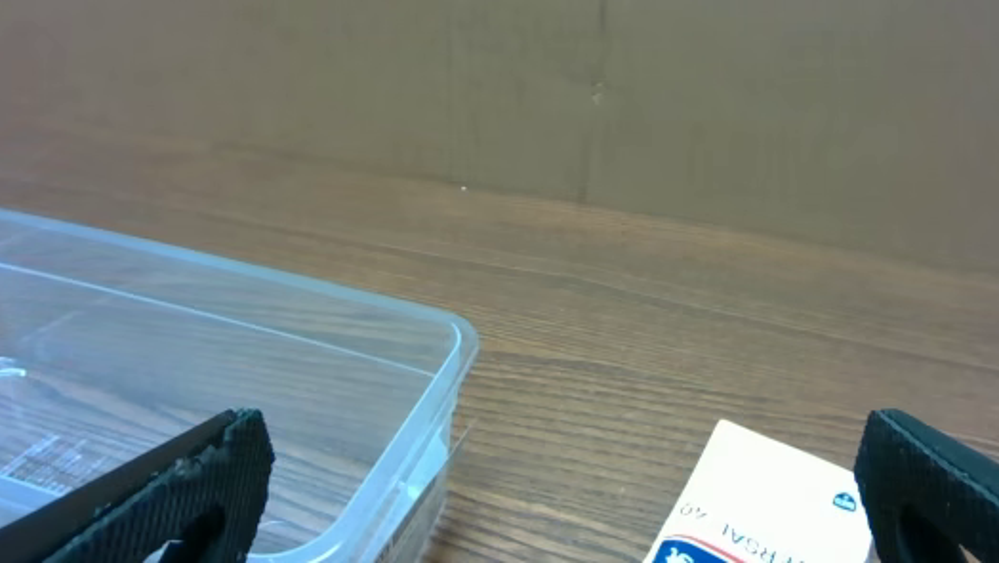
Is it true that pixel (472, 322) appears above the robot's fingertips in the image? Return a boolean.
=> True.
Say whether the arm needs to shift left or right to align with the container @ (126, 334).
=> I'm going with left.
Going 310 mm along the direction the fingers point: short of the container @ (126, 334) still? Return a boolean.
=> False
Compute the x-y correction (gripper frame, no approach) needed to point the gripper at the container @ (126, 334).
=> Move 240 mm left and 130 mm down.
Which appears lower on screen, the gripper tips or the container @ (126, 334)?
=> In the picture, the gripper tips appear lower than the container @ (126, 334).
